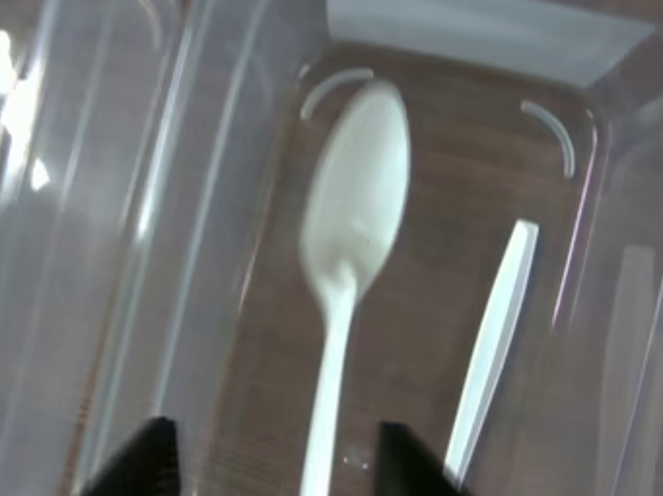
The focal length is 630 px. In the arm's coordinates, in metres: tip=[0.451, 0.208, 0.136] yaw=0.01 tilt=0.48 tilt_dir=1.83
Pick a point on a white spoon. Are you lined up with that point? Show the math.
White spoon: pixel (352, 216)
Going straight down, the gripper lands at: (327, 325)
Gap right in the picture ≈ 0.009 m
Gap up in the picture ≈ 0.041 m
Picture right, in the arm's axes = (cos(yaw), sin(yaw)) = (cos(0.01), sin(0.01)) = (1.000, 0.010)
Picture up, in the arm's axes = (-sin(yaw), cos(yaw)) = (-0.010, 1.000)
Move = gap right × picture right + gap up × picture up = 0.009 × (1.000, 0.010) + 0.041 × (-0.010, 1.000) = (0.009, 0.041) m
Target = tip + move = (0.451, 0.208) + (0.009, 0.041) = (0.460, 0.249) m
Length of the move = √(0.009² + 0.041²) = 0.042 m
Lined up (within 0.02 m)? 0.042 ≥ 0.02, so no
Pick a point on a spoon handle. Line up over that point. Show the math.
Spoon handle: pixel (341, 294)
Going straight down, the gripper lands at: (327, 325)
Gap right in the picture ≈ 0.005 m
Gap up in the picture ≈ 0.012 m
Picture right, in the arm's axes = (cos(yaw), sin(yaw)) = (cos(0.01), sin(0.01)) = (1.000, 0.010)
Picture up, in the arm's axes = (-sin(yaw), cos(yaw)) = (-0.010, 1.000)
Move = gap right × picture right + gap up × picture up = 0.005 × (1.000, 0.010) + 0.012 × (-0.010, 1.000) = (0.005, 0.012) m
Target = tip + move = (0.451, 0.208) + (0.005, 0.012) = (0.456, 0.220) m
Length of the move = √(0.005² + 0.012²) = 0.013 m
Lined up before the move (within 0.02 m)? 0.013 < 0.02, so yes
